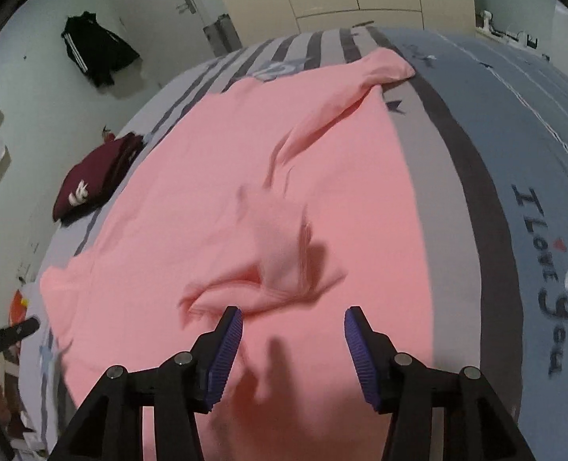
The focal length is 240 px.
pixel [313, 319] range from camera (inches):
6
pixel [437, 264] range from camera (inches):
6
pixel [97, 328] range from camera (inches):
9
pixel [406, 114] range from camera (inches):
10
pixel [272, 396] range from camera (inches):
5
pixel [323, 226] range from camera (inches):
8
